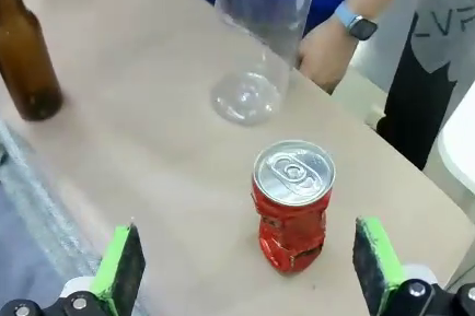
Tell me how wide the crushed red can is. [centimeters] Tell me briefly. Around 4.6 centimeters across.
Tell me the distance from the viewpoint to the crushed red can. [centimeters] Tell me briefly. I'd estimate 22.8 centimeters.
